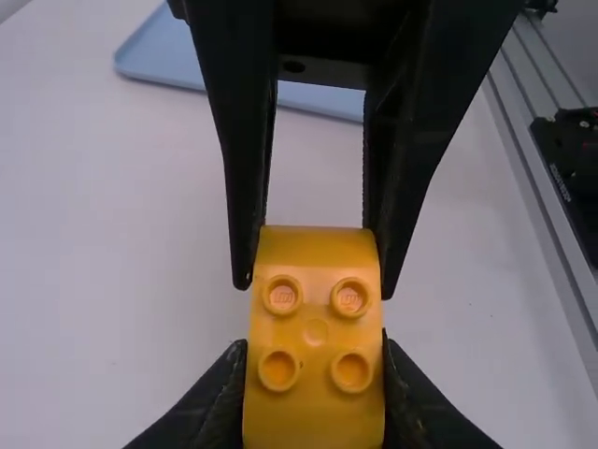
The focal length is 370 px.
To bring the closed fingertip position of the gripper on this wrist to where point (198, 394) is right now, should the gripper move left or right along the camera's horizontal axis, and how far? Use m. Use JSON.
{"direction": "left", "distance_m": 0.020}

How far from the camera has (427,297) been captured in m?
0.312

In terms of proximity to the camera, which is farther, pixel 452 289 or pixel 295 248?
pixel 452 289

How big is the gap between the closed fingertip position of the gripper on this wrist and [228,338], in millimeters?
191

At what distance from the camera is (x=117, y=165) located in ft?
1.170

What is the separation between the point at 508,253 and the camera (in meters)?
0.353

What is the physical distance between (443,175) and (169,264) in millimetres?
302

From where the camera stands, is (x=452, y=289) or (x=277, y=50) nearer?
(x=277, y=50)

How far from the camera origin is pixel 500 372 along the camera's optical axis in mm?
281

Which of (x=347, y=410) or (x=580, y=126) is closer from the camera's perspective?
(x=347, y=410)

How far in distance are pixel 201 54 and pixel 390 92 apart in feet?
0.199

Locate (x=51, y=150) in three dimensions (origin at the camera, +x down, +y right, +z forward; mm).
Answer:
(-77, -253, 357)

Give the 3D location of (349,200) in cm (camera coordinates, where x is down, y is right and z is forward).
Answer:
(-2.8, 4.3, 36.8)

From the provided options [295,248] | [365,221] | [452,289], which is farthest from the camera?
[452,289]

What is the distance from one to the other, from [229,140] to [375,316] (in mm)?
54

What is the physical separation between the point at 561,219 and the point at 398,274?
35.7 centimetres

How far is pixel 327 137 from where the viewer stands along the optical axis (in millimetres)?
423

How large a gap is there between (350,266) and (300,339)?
22 mm

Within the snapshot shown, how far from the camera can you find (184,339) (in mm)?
265

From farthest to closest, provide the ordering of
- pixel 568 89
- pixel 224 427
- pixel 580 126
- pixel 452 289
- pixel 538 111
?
pixel 568 89
pixel 538 111
pixel 580 126
pixel 452 289
pixel 224 427

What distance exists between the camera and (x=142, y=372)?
0.814ft

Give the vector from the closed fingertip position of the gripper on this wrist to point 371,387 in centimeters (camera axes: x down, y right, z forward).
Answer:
(0.2, 1.4, -1.2)

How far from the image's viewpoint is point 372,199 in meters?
0.118

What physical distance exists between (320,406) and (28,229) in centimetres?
32.4

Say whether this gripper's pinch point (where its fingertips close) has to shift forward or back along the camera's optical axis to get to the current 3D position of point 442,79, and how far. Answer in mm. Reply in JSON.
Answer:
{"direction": "back", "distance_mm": 17}

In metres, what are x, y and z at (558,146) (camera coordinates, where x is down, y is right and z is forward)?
(-0.091, 0.279, 0.401)

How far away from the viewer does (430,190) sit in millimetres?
393
